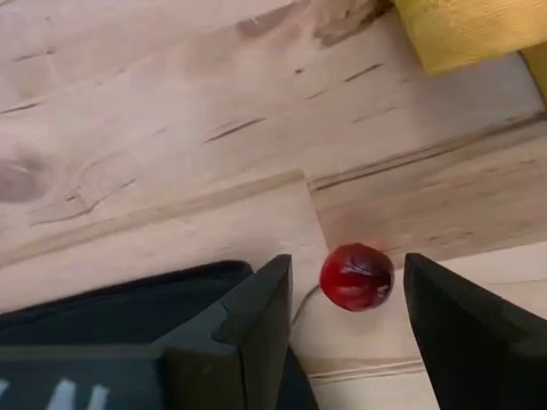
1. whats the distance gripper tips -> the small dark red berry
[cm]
Close to 0.3 cm.
